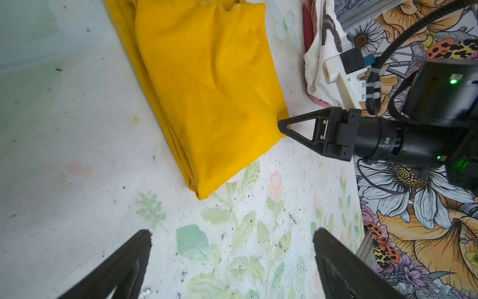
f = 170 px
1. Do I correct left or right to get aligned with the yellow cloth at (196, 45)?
left
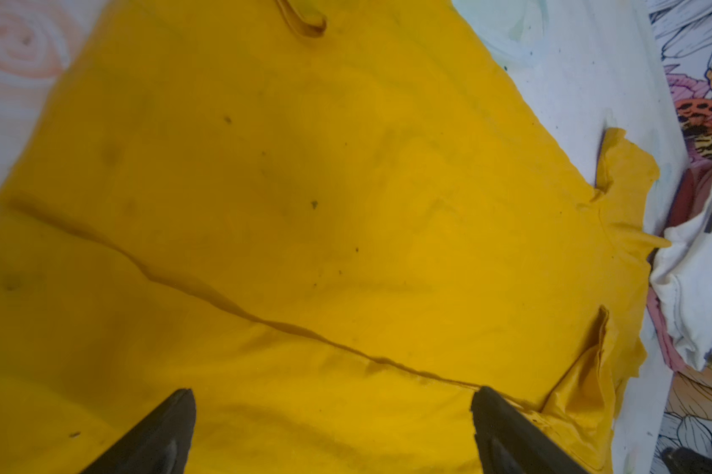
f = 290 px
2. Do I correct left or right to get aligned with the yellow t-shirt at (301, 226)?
left
